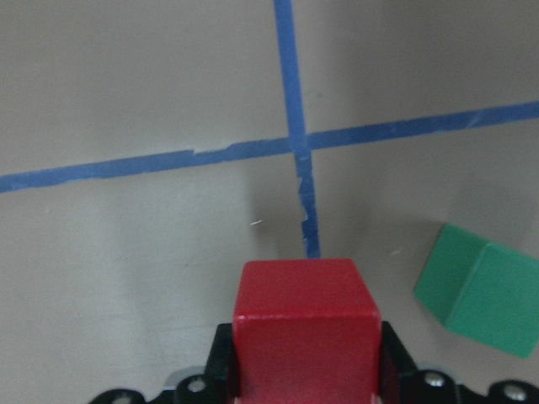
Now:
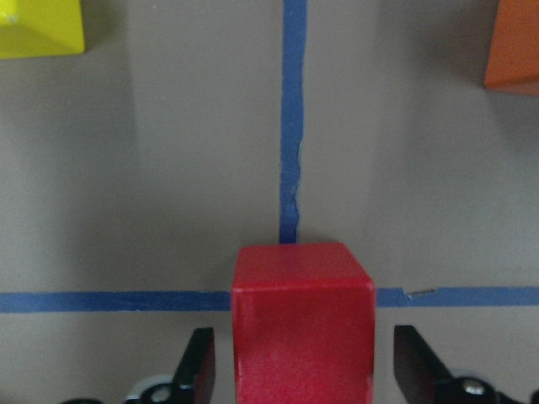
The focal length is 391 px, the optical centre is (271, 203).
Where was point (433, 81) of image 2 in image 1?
out of view
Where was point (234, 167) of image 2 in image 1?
out of view
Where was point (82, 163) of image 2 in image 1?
out of view
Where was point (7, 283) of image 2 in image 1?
[485, 101]
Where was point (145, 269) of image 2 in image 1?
out of view
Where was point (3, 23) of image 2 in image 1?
out of view
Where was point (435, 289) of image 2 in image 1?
out of view
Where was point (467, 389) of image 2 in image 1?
on the gripper
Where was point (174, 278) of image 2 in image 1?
out of view
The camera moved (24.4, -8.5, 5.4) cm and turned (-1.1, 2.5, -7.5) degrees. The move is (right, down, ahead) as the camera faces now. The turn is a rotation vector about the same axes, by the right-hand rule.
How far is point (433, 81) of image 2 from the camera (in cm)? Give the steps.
Match in image 1: out of view, so can't triangulate
Depth by eye: about 16.9 cm
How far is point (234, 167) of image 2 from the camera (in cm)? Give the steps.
Match in image 1: out of view, so can't triangulate
Depth by eye: about 17.3 cm
